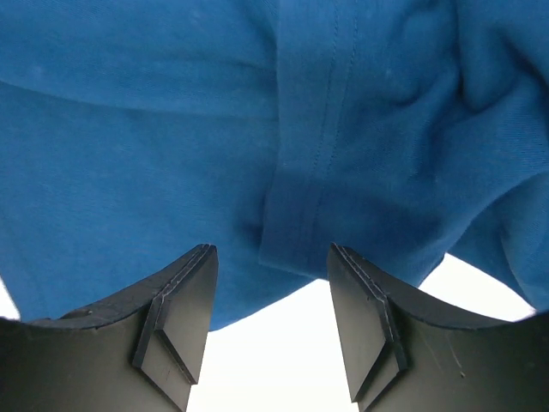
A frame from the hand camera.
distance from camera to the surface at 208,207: 0.163 m
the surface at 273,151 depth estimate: 0.147 m
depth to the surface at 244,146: 0.150 m
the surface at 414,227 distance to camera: 0.136 m
